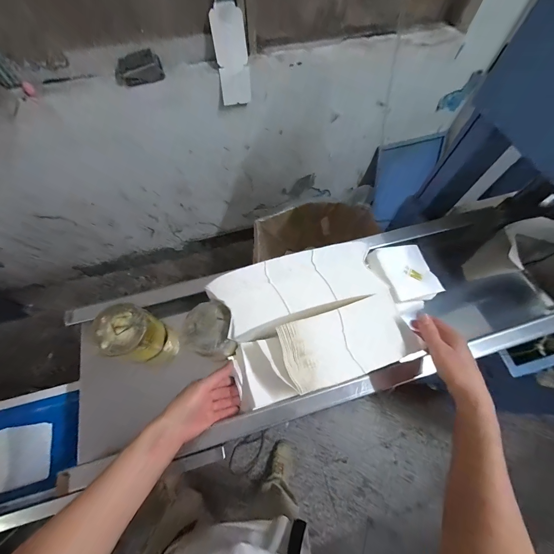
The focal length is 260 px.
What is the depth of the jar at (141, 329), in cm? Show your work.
Edges: (93, 324), (179, 342)
Actual size ~ 17.8 cm
Apparent size = sqrt((179 - 93)**2 + (342 - 324)**2) = 88 px
Distance from the camera = focal length * actual size / apparent size = 260 * 17.8 / 88 = 52.6 cm
